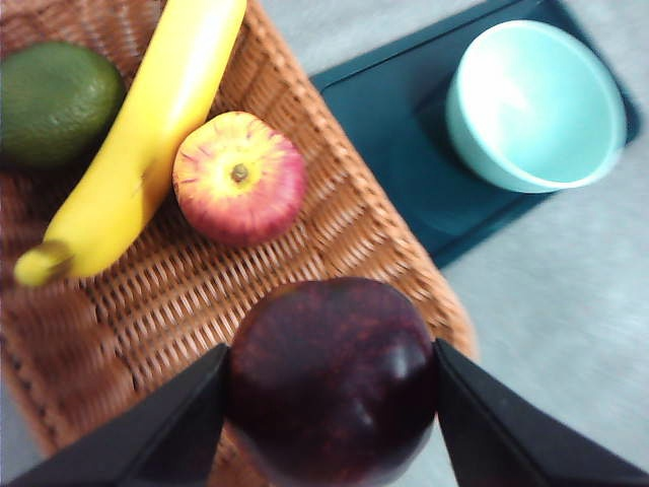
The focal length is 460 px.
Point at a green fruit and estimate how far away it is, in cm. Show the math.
Location: (64, 91)
Endpoints: (61, 41), (63, 164)
Span in the image = sqrt((63 - 61)**2 + (164 - 41)**2) = 123 px
Physical span ~ 6.4 cm
Distance = focal length * physical span / span in the image = 460 * 6.4 / 123 = 23.9 cm
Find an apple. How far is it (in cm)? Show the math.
Location: (239, 172)
Endpoints: (182, 144), (294, 218)
Span in the image = sqrt((294 - 182)**2 + (218 - 144)**2) = 134 px
Physical span ~ 6.6 cm
Distance = focal length * physical span / span in the image = 460 * 6.6 / 134 = 22.7 cm
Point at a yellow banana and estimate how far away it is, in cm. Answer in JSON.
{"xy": [125, 185], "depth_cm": 23.4}
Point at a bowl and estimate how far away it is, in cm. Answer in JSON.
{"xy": [537, 119], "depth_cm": 35.4}
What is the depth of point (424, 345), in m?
0.108
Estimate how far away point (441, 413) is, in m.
0.110
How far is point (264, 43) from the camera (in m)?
0.262
